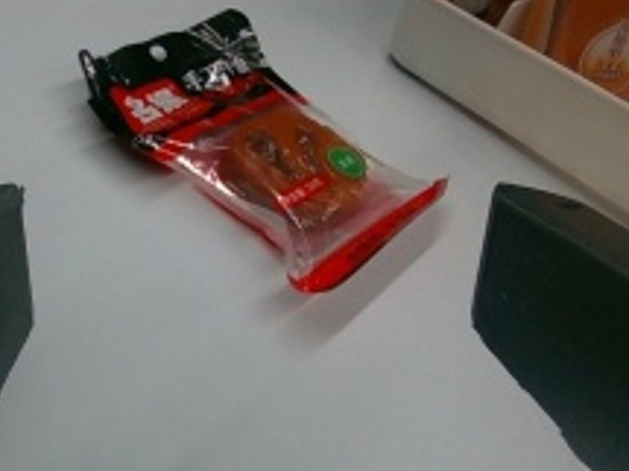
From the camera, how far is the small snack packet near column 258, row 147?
About 26.3 centimetres.
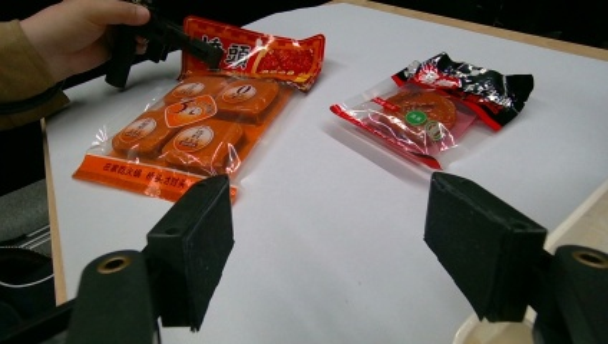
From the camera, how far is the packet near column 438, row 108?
About 26.3 centimetres.
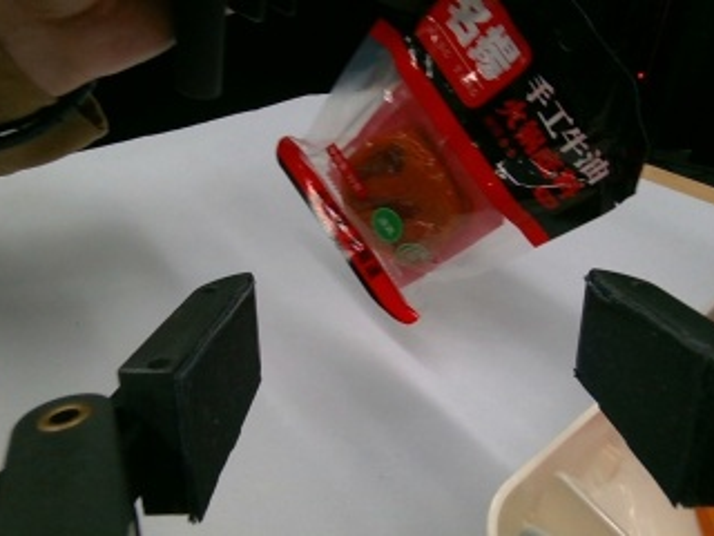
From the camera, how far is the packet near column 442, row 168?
About 19.7 centimetres.
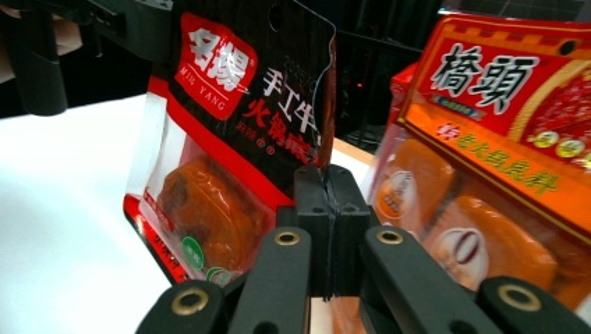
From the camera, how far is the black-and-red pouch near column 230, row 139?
About 13.3 centimetres.
